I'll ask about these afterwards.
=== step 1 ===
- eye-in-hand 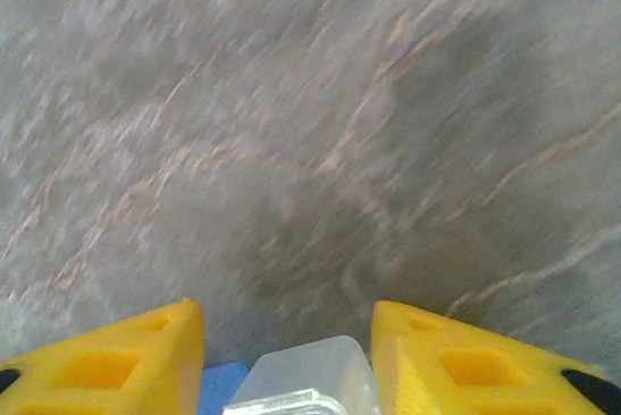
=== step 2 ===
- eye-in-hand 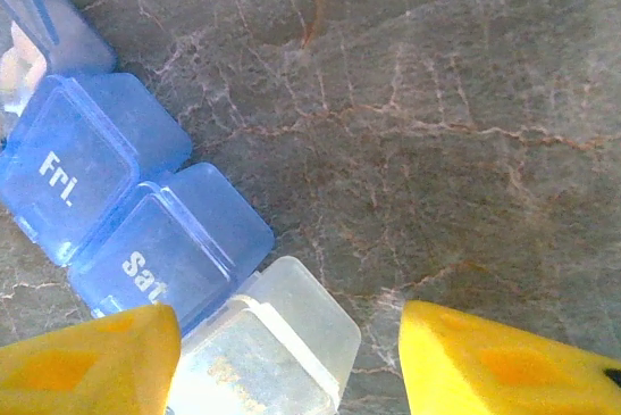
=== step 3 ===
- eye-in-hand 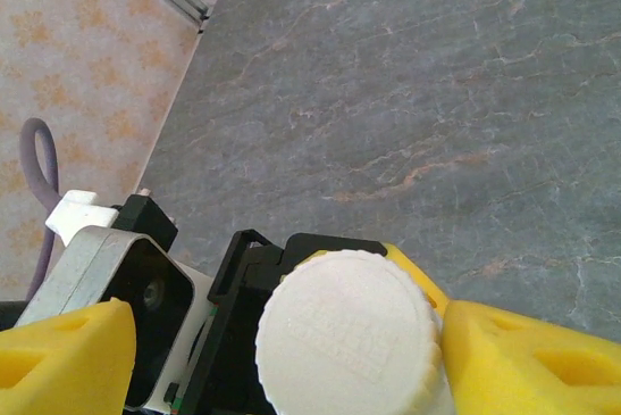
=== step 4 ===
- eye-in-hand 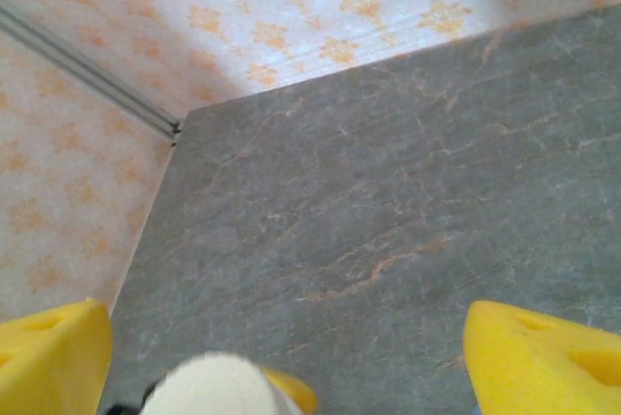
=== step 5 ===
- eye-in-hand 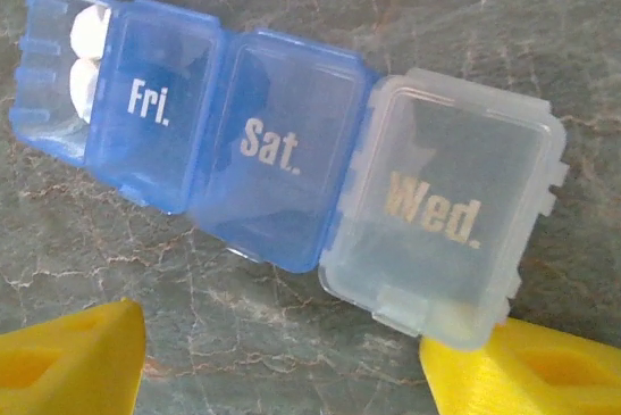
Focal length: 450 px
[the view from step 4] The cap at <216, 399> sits four centimetres from the gripper's fingertips.
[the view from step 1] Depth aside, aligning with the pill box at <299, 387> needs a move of zero centimetres right and one centimetre down.
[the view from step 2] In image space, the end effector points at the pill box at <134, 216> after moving up.
